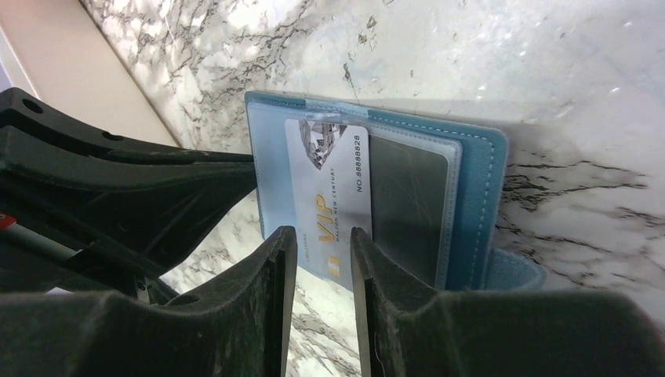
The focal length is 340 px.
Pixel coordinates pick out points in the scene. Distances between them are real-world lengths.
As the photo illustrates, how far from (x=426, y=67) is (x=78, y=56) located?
349mm

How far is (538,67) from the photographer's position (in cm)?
10.1

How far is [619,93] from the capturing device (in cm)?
9.0

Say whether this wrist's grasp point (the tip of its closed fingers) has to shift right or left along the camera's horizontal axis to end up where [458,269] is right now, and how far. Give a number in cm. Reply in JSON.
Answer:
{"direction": "right", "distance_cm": 5.4}

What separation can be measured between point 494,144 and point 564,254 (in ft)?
0.143

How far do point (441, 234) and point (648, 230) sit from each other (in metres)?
0.060

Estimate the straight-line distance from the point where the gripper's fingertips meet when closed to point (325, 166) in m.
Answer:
0.033

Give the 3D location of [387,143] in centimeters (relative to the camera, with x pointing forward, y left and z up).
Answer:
(13.7, -2.1, 1.9)

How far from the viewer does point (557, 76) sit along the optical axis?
0.098 m

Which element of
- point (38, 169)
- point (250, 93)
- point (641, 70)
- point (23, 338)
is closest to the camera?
point (23, 338)

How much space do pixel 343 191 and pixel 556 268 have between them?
8.8 cm

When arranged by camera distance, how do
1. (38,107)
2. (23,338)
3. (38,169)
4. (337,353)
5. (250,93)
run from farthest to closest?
(337,353)
(250,93)
(38,107)
(38,169)
(23,338)

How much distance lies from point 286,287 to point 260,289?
38 mm

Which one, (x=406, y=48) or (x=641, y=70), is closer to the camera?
(x=641, y=70)

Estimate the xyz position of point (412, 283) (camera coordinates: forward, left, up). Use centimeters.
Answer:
(8.5, -2.0, -2.3)

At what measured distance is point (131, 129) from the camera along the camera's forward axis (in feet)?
0.957

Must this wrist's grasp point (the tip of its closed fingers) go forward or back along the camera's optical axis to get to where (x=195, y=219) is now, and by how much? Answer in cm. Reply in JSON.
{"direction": "forward", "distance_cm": 4.7}

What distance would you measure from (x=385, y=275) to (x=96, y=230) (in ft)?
0.440

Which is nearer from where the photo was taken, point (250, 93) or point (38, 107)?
point (38, 107)

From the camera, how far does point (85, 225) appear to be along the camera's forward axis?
14.6cm

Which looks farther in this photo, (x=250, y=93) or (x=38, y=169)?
(x=250, y=93)

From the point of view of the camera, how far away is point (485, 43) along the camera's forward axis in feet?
0.357

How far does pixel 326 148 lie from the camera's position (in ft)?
0.523

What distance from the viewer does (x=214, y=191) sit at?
192 millimetres

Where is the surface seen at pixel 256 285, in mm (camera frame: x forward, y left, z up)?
(84, 19, -24)

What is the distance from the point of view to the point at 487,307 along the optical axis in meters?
0.032

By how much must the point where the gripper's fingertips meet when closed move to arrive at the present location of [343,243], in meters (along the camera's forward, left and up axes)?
(0.021, -0.010, -0.007)
